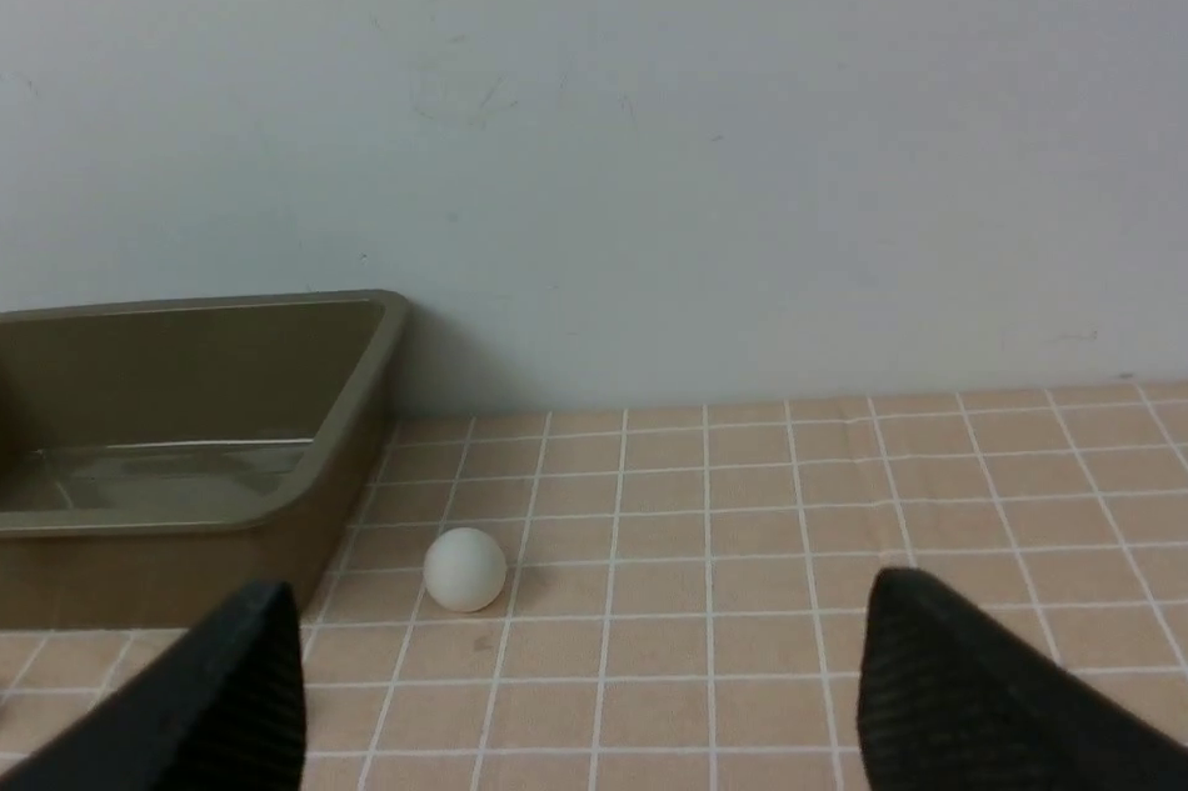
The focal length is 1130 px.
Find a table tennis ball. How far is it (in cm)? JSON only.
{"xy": [464, 564], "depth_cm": 53.3}
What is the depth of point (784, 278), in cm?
63.9
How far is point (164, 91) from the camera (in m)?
0.635
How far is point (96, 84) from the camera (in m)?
0.638
